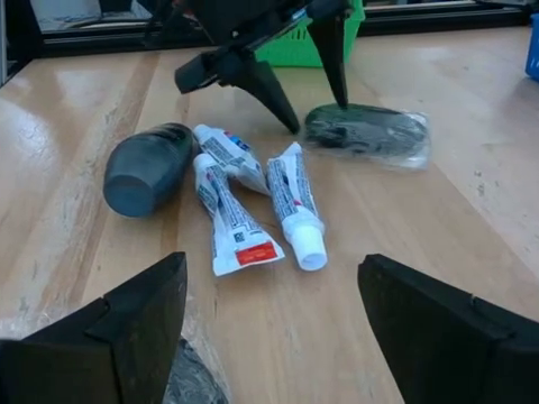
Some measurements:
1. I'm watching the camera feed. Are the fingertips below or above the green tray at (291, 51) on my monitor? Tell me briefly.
The fingertips appear below the green tray at (291, 51) in the frame.
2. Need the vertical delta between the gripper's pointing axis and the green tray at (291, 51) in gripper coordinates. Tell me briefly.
Move 7.4 cm up.
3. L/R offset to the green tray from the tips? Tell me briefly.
About 5.1 cm right, I think.
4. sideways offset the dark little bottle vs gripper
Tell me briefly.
Roughly 6.2 cm left.
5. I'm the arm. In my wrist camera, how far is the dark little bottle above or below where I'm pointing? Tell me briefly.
Estimate: 0.4 cm up.
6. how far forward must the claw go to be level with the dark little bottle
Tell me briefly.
Roughly 11.3 cm.
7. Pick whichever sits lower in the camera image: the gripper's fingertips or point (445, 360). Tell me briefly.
Point (445, 360) is lower in the camera image.
